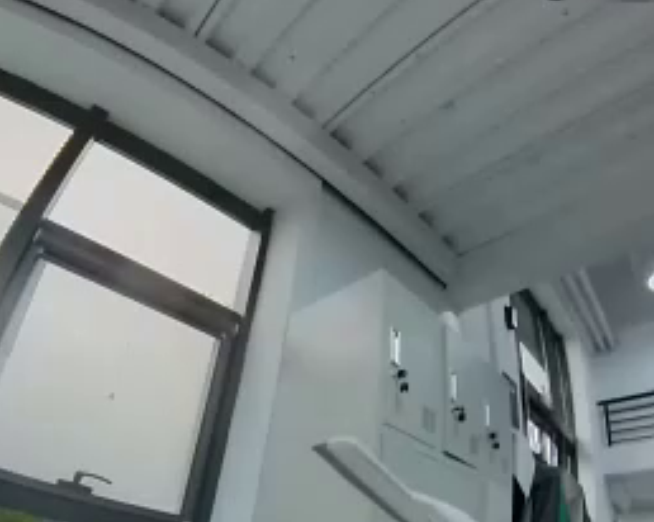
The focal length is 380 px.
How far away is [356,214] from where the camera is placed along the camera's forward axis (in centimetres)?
207.8

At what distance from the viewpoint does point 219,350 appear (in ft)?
4.631

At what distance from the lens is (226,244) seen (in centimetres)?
179.0

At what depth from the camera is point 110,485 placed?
91.3cm

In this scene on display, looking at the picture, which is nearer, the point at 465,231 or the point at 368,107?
the point at 368,107

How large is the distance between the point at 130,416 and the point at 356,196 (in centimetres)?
149.3

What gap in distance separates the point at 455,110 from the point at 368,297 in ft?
3.975

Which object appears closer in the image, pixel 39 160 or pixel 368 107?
pixel 39 160

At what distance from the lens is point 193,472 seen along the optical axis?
3.577 feet

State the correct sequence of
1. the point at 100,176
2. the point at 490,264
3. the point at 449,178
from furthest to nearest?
1. the point at 490,264
2. the point at 449,178
3. the point at 100,176

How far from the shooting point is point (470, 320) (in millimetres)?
2805

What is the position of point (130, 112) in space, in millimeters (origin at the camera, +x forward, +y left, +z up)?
(1542, 792, 681)

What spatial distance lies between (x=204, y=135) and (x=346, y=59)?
691 mm

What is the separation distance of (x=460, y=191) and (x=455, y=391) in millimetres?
1364

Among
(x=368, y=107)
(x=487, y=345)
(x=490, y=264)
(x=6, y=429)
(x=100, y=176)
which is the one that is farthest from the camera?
(x=487, y=345)

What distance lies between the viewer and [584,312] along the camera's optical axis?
165.09 inches

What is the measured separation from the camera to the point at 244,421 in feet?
3.899

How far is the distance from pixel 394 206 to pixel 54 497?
203.4cm

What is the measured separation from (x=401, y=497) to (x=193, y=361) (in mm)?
1277

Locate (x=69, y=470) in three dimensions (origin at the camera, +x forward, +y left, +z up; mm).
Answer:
(848, 761, -592)

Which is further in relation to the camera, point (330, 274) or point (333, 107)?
point (333, 107)

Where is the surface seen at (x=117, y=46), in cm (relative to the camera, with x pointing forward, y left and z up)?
(140.3, 77.0, 92.0)

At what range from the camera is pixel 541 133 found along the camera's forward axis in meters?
1.881
